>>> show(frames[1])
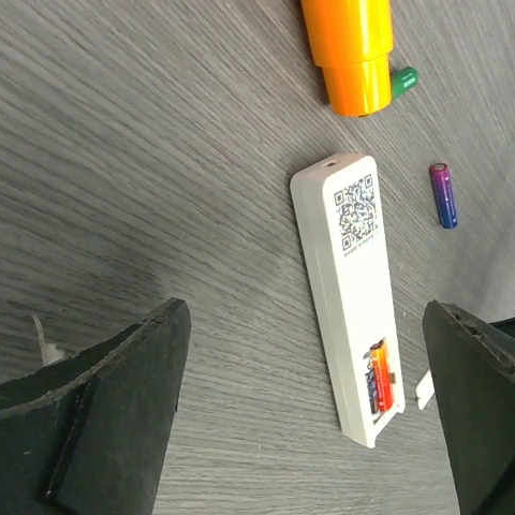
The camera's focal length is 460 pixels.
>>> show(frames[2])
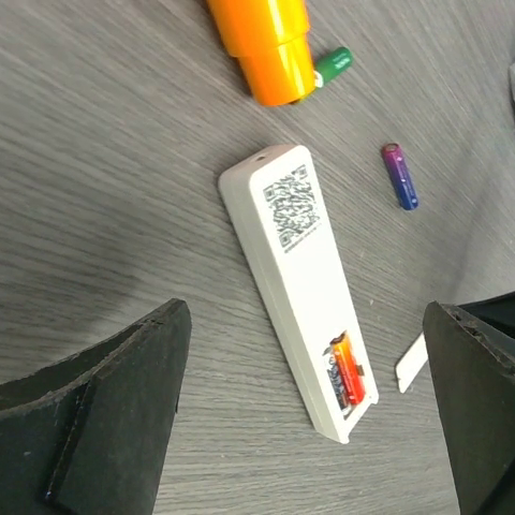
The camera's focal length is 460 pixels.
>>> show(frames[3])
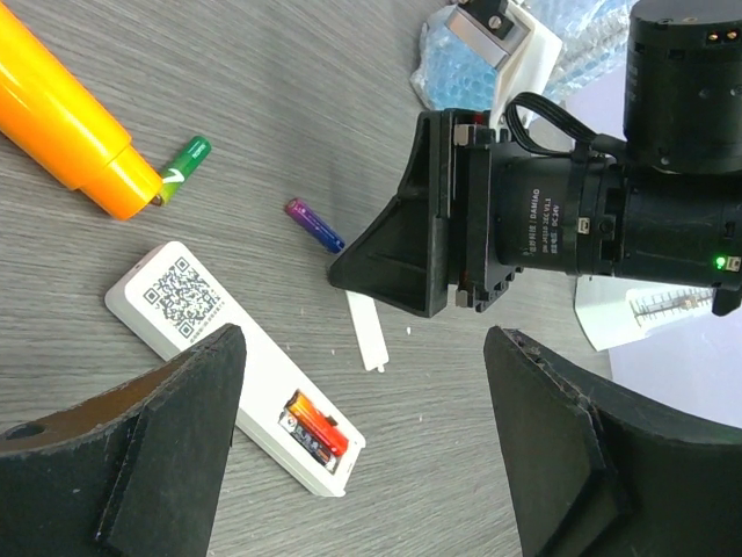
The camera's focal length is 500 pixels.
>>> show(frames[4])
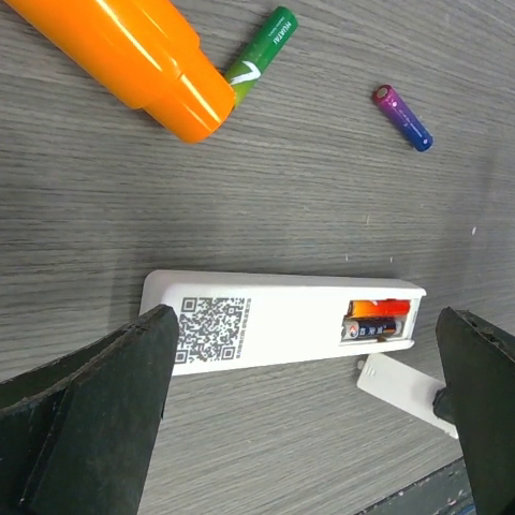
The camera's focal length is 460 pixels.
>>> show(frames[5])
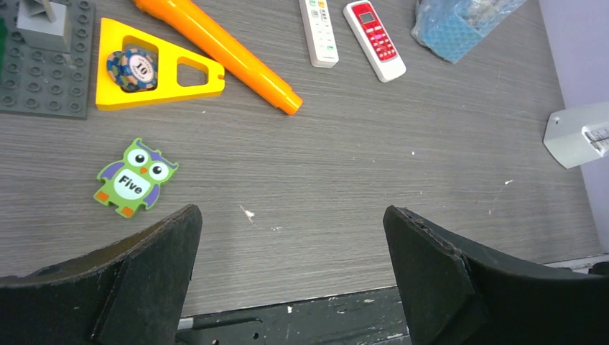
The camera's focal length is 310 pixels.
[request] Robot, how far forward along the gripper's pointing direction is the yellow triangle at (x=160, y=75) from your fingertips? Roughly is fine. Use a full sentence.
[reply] Along the tool axis, the yellow triangle at (x=160, y=75) sits beyond the tool tip by 21 centimetres.
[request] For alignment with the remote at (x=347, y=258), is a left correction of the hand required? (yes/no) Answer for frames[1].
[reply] no
